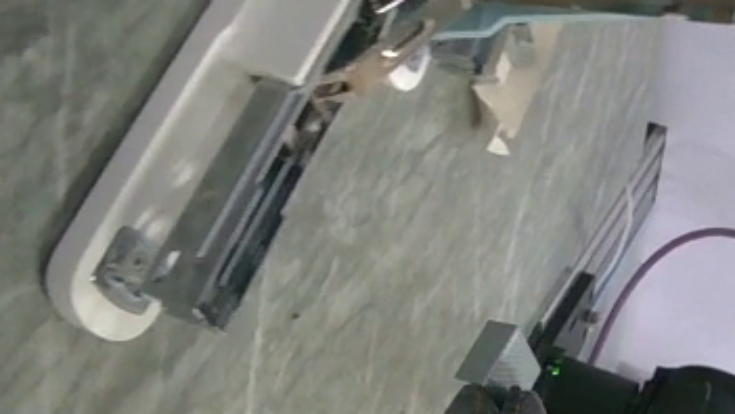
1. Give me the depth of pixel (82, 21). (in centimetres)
18.4 centimetres.
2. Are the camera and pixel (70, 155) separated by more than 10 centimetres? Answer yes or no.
Yes.
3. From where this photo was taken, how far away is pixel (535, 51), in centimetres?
37.1 centimetres.
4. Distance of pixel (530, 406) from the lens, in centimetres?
12.6 centimetres.
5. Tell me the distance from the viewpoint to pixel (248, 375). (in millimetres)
271 millimetres.
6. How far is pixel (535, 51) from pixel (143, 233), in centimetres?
22.1 centimetres.
